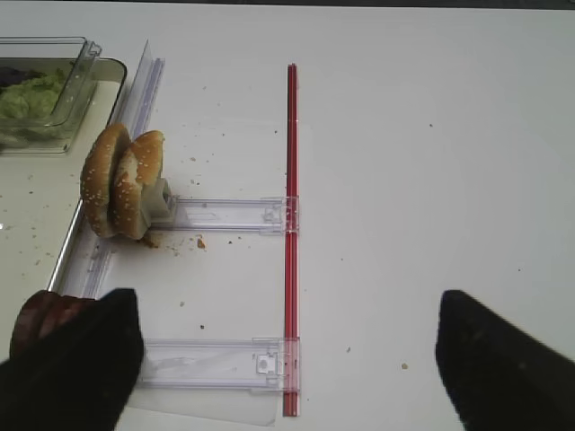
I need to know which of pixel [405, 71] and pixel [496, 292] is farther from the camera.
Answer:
Pixel [405, 71]
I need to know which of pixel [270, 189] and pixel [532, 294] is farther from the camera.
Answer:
Pixel [270, 189]
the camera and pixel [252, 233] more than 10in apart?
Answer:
Yes
